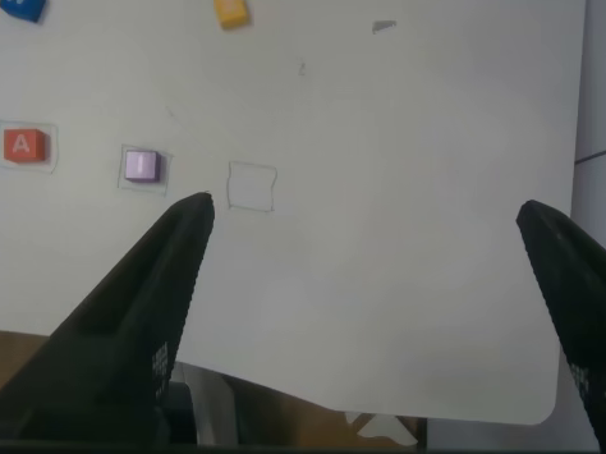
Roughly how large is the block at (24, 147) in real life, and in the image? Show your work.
Actual size ≈ 3.2 cm
Endpoints: (24, 129), (24, 163)
Apparent size = 163 − 129 = 34 px
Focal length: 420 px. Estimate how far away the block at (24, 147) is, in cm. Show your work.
Distance = focal length × actual size ÷ apparent size = 420 × 3.2 ÷ 34 = 39.5 cm
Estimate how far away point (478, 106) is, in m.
0.473
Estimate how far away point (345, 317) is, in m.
0.441
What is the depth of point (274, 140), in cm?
44.5
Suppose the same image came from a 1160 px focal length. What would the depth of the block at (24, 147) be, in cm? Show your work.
Distance = focal length × actual size ÷ apparent size = 1160 × 3.2 ÷ 34 = 109.2 cm
